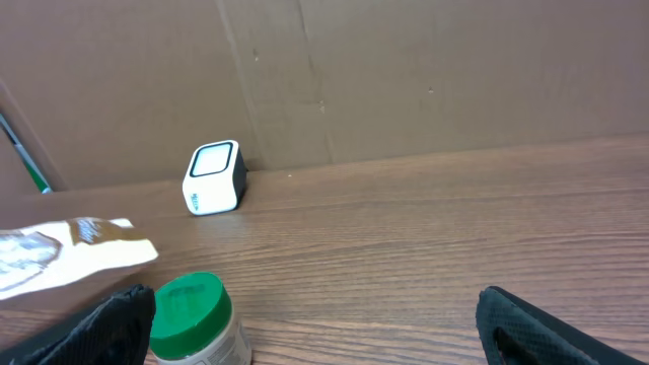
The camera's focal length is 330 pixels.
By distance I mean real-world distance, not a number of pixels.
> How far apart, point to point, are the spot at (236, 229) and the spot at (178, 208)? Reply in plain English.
distance from the spot at (236, 229) to the spot at (178, 208) is roughly 7.1 in
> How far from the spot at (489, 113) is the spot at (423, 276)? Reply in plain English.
The 3D distance between the spot at (423, 276) and the spot at (489, 113) comes to 13.9 in.
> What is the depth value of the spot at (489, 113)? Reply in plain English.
The z-distance from the camera to the spot at (489, 113) is 22.0 in.
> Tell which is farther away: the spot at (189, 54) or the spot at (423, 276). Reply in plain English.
Of the pair the spot at (189, 54) and the spot at (423, 276), the one farther out is the spot at (189, 54).
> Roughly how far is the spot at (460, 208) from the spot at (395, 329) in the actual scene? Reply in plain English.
Straight-line distance, the spot at (460, 208) to the spot at (395, 329): 8.3 in.
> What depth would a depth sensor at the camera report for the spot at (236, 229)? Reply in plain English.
Measured from the camera, the spot at (236, 229) is 20.0 in away.
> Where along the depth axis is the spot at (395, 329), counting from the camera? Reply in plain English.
The spot at (395, 329) is at a depth of 11.6 in.
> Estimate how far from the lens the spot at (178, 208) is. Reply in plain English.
The range from the camera to the spot at (178, 208) is 24.5 in.
